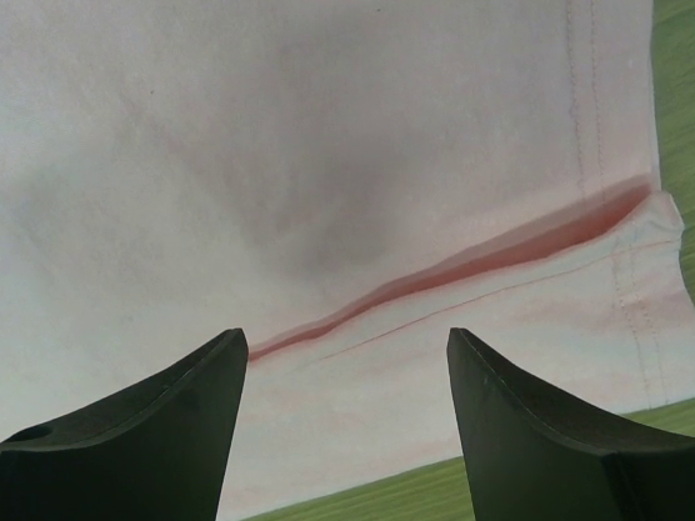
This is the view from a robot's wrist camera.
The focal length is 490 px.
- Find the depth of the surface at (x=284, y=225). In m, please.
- Close to 0.182 metres.
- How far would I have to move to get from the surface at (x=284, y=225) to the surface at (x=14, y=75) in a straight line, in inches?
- Somewhere around 3.7 inches.
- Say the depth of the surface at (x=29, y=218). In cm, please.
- 17.7 centimetres, roughly.
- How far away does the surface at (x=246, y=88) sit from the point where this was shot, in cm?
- Roughly 15.7 centimetres.
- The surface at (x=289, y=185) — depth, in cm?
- Its depth is about 17.4 centimetres.
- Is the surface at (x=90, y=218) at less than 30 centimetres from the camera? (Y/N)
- Y
